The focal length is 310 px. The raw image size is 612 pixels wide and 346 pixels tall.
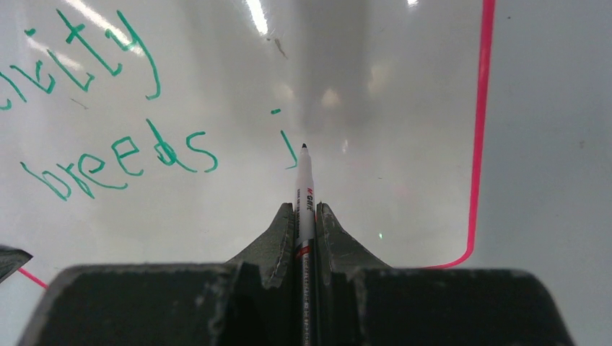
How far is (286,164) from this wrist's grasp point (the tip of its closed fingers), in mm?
72

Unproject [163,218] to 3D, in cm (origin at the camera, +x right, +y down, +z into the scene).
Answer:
(-11.8, 3.6, 25.2)

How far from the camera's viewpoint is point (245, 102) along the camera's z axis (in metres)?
0.188

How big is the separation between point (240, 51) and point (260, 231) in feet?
0.477

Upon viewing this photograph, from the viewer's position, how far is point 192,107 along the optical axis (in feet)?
0.626

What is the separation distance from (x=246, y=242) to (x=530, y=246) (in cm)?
24.5

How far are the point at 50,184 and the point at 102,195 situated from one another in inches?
1.44

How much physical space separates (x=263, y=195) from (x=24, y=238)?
22.4cm

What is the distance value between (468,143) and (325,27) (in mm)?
118

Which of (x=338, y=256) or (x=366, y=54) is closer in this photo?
(x=338, y=256)

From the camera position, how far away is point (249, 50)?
0.169 m

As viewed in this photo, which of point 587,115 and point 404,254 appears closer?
point 587,115

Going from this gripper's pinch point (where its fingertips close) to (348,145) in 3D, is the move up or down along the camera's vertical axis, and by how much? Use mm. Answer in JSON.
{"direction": "up", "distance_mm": 37}

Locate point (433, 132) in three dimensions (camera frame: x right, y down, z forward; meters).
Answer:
(0.080, -0.027, 0.197)

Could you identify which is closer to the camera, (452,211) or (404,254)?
(452,211)

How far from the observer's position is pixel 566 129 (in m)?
0.194

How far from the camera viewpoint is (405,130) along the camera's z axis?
0.196m

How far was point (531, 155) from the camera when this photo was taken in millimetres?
206

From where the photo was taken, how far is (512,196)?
22.9 cm

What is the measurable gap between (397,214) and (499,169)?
0.078m

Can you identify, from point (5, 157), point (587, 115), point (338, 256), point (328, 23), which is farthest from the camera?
point (5, 157)

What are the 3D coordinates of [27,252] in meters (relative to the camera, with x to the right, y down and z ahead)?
(-0.260, 0.072, 0.284)

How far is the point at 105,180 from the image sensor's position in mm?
229

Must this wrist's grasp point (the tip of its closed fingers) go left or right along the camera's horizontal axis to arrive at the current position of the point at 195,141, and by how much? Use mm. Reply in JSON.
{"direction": "left", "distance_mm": 74}

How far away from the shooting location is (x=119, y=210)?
0.813 feet

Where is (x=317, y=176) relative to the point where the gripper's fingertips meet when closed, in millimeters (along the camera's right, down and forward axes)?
(7, -16, 73)

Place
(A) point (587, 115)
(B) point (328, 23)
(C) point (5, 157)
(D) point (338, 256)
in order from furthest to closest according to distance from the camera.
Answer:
(C) point (5, 157), (A) point (587, 115), (B) point (328, 23), (D) point (338, 256)
